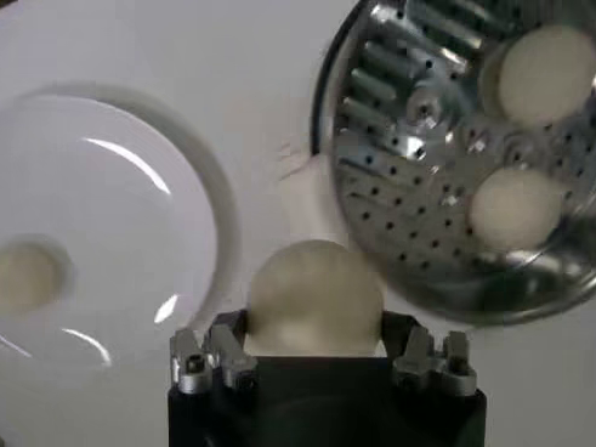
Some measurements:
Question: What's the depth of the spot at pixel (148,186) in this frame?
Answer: From the lens, the spot at pixel (148,186) is about 45.8 cm away.

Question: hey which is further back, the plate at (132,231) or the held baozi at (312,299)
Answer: Between the plate at (132,231) and the held baozi at (312,299), the one lying at greater depth is the plate.

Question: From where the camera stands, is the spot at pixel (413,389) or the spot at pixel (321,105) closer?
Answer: When the spot at pixel (413,389) and the spot at pixel (321,105) are compared by distance to the camera, the closer is the spot at pixel (413,389).

